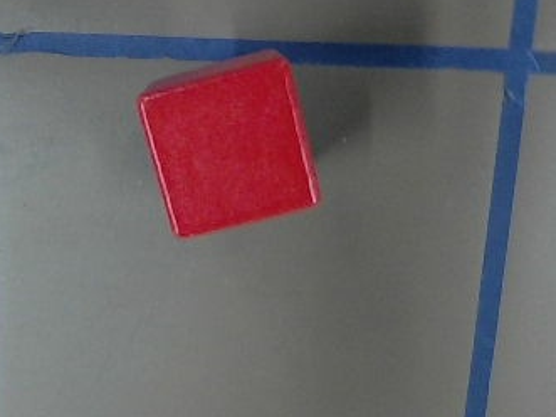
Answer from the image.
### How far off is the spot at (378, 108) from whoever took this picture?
34.3 centimetres

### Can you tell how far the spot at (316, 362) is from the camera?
37.2 centimetres

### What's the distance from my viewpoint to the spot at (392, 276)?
36.3 centimetres

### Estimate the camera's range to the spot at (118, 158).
34.0 centimetres

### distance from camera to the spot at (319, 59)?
33.5 centimetres

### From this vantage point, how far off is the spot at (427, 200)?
35.5 centimetres

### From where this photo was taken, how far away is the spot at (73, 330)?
35.9 centimetres

